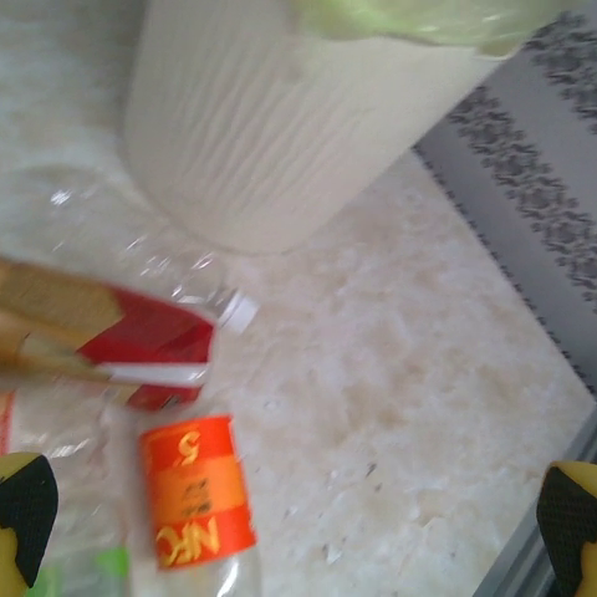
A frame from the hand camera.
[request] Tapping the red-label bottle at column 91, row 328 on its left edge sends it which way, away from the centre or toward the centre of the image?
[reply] toward the centre
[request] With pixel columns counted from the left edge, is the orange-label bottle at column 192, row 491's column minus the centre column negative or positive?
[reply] negative
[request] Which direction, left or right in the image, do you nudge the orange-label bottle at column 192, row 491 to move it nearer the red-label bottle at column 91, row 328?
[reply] left
